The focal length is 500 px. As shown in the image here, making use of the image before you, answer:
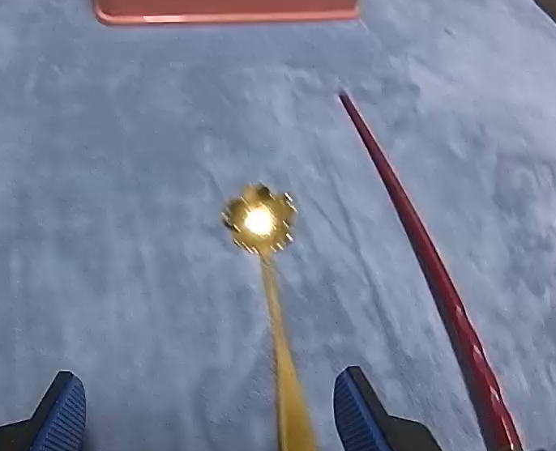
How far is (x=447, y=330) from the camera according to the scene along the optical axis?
19.6 cm

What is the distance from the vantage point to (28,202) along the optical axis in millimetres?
192

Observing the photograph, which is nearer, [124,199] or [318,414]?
[318,414]

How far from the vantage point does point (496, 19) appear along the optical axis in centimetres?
41.8

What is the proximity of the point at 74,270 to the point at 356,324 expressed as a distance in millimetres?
110

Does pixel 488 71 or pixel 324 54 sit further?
pixel 488 71

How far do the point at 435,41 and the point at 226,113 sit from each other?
0.198 meters

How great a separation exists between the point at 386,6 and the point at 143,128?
0.246 m

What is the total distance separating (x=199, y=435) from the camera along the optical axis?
151 mm

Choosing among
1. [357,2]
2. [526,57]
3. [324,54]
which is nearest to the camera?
[324,54]

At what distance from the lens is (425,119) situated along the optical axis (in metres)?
0.281

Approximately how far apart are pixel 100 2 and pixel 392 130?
0.642 ft

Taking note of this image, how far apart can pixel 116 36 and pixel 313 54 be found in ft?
0.399

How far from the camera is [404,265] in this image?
0.212 m

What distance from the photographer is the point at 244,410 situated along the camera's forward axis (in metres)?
0.160

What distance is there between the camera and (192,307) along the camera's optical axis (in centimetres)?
17.9

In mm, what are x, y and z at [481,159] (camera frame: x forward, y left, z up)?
(270, -119, 38)

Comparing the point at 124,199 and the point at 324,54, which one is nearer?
the point at 124,199

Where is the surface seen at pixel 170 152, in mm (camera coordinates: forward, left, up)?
(224, 49, 34)

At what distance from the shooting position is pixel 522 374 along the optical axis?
19.0cm

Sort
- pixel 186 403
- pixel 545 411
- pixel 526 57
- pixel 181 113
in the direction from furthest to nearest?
pixel 526 57
pixel 181 113
pixel 545 411
pixel 186 403

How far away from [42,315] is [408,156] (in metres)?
0.193

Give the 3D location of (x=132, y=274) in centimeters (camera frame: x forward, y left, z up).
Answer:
(18.2, 5.5, -1.9)
